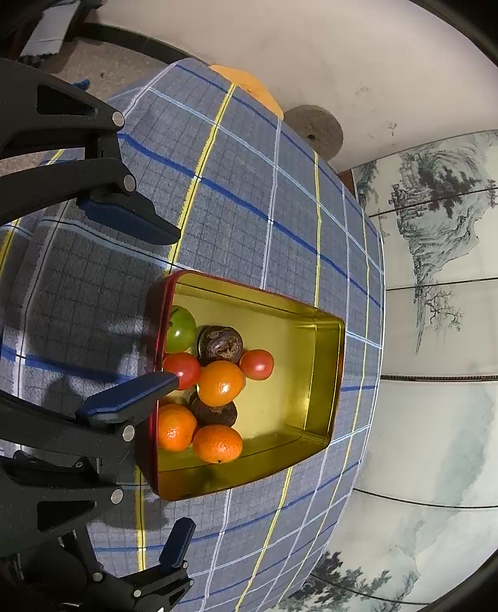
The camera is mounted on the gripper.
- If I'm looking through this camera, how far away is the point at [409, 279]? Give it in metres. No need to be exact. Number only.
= 0.95
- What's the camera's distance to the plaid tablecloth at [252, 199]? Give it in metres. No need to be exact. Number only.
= 0.27
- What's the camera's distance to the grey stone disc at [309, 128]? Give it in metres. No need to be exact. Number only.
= 1.14
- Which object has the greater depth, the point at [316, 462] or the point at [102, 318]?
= point at [316, 462]
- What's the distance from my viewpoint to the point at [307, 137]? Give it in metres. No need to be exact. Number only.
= 1.21
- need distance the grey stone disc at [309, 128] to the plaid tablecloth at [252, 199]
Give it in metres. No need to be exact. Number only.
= 1.41
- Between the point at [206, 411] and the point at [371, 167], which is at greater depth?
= point at [371, 167]
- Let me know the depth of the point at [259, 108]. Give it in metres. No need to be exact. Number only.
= 0.30
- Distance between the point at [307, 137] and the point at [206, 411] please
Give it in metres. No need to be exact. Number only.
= 1.65
